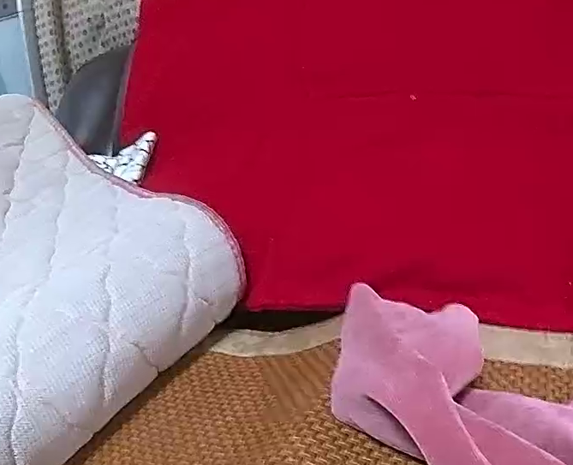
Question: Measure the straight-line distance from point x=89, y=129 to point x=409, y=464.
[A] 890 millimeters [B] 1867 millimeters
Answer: A

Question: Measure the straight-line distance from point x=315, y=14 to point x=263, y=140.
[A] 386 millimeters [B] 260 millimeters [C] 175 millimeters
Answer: C

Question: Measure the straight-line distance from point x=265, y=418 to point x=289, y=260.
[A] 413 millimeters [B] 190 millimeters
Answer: B

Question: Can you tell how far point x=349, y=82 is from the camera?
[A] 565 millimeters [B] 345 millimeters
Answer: A

